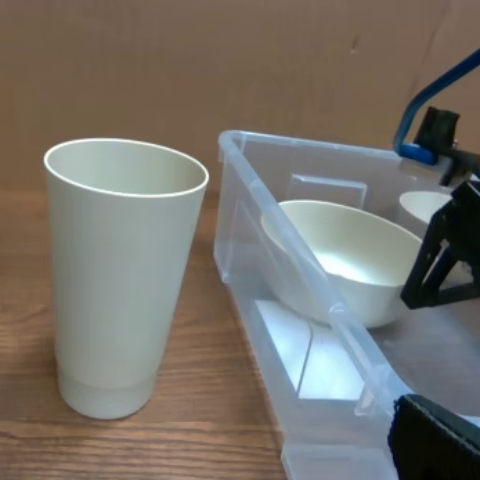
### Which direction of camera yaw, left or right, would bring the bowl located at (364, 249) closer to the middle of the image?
right

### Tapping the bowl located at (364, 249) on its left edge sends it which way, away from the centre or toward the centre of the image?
away from the centre

